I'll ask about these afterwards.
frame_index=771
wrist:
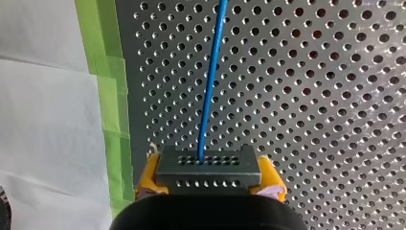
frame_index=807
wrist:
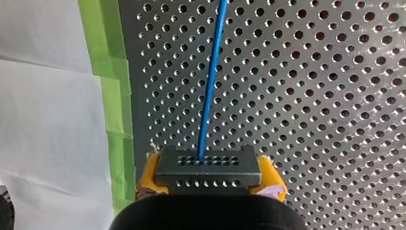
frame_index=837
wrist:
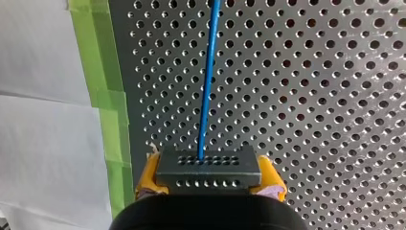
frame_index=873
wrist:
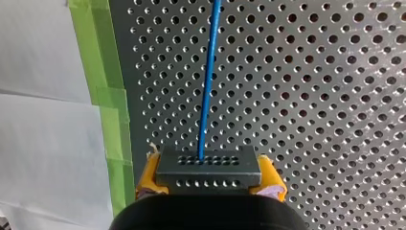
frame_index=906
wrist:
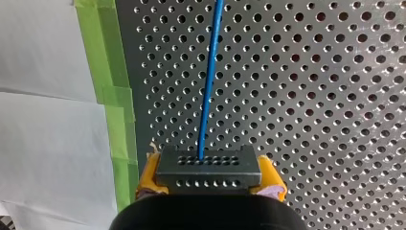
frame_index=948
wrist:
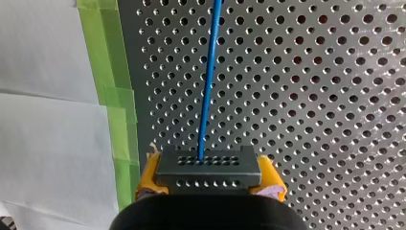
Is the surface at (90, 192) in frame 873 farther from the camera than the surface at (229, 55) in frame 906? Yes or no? yes
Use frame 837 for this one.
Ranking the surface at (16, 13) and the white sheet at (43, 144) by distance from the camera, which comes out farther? the white sheet at (43, 144)
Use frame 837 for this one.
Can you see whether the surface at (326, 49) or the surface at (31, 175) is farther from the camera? the surface at (31, 175)
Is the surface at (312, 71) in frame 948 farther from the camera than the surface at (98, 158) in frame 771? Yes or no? no
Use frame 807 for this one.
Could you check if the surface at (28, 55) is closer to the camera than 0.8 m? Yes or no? yes
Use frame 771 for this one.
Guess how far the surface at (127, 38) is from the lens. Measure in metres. 0.334 m
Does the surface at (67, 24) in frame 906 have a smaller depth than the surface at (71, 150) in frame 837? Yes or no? yes
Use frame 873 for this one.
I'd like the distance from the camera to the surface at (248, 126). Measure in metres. 0.348 m
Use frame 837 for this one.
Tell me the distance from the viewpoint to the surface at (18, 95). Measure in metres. 0.412 m
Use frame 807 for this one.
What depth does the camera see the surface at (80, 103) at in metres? 0.403 m
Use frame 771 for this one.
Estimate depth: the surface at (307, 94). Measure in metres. 0.316 m
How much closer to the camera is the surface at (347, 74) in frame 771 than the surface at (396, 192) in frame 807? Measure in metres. 0.049 m
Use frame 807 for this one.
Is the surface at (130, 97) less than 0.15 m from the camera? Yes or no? no
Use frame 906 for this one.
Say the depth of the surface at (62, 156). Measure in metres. 0.449 m
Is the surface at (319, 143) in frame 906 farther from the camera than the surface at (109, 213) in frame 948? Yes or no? no
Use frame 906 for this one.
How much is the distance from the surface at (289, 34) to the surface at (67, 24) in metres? 0.255 m
